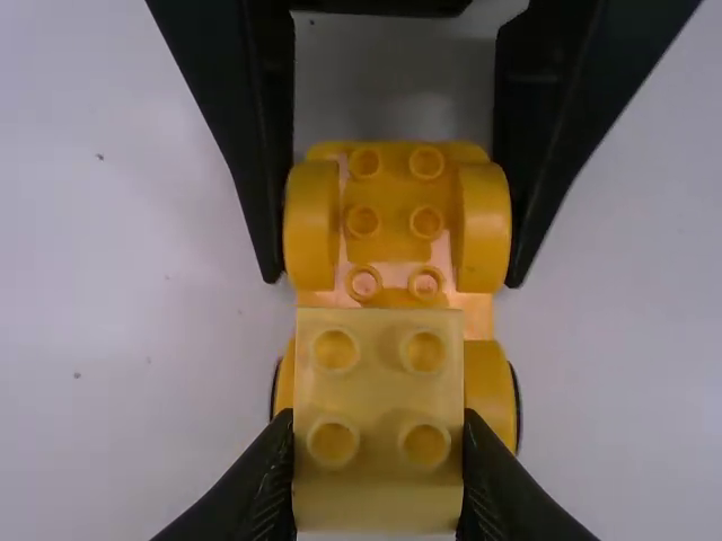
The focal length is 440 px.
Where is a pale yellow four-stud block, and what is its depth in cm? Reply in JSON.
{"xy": [380, 378], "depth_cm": 8.4}
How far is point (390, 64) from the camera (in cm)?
14.6
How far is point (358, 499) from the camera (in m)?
0.08
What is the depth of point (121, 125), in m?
0.15
